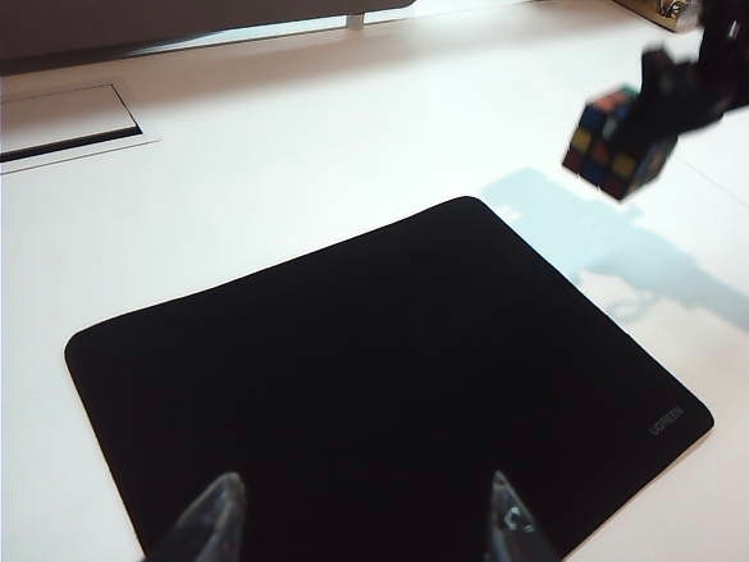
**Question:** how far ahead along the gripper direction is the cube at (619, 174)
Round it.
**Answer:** 34 centimetres ahead.

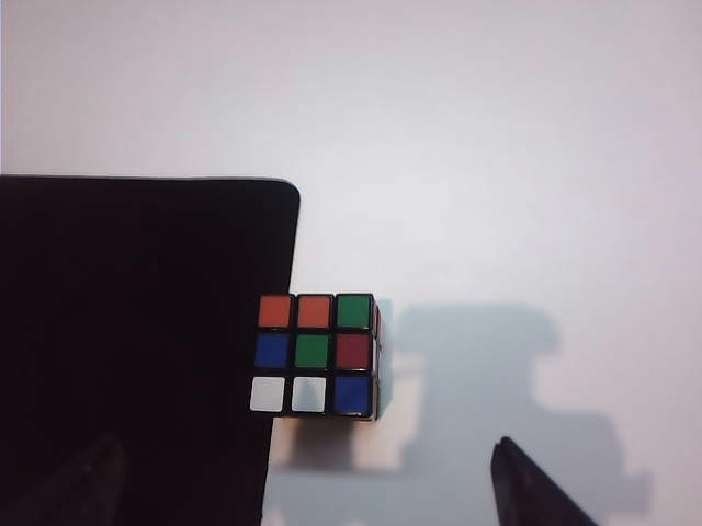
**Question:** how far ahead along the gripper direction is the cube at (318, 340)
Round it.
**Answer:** 12 centimetres ahead.

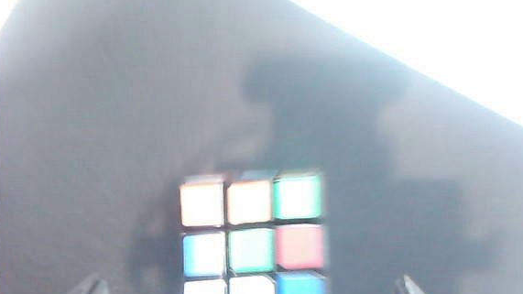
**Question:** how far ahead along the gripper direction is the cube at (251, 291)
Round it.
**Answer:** 5 centimetres ahead.

